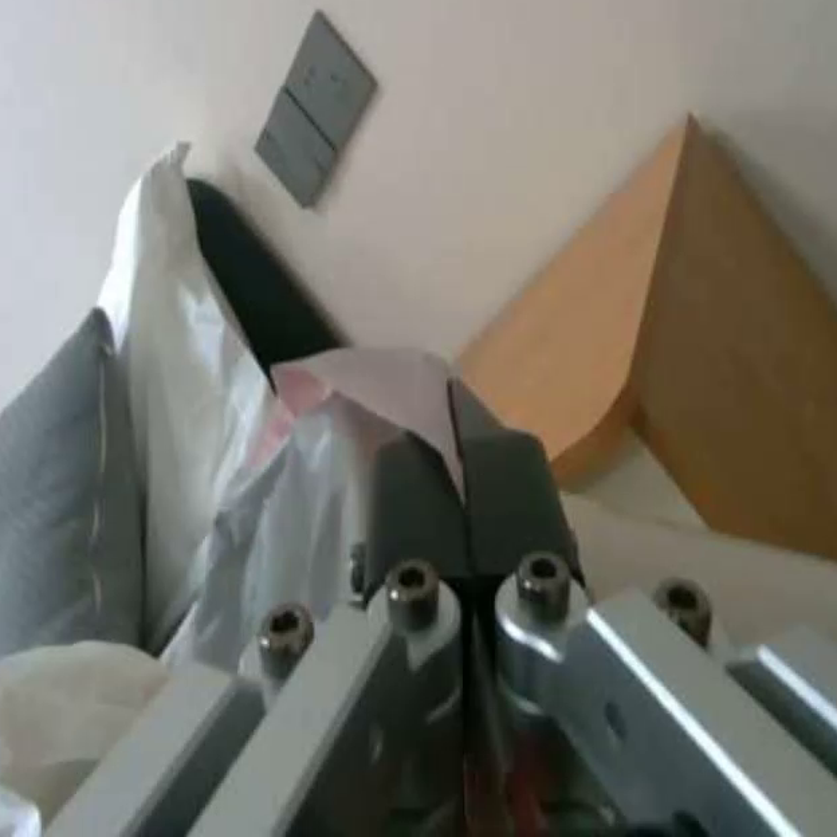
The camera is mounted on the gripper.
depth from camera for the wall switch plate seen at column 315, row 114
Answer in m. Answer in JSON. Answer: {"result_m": 0.731}
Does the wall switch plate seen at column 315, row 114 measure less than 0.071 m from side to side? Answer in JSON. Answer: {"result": false}
